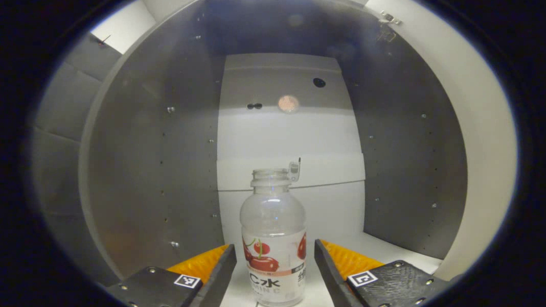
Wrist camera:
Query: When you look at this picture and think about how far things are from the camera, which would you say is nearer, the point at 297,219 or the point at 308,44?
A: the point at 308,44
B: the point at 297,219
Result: B
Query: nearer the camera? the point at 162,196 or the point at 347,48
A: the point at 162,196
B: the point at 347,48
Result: A
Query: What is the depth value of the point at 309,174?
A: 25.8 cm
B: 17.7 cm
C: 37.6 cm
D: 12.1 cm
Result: C
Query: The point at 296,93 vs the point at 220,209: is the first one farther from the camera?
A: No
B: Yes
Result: B
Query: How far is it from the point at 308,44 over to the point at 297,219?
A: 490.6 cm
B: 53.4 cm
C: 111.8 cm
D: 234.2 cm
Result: B
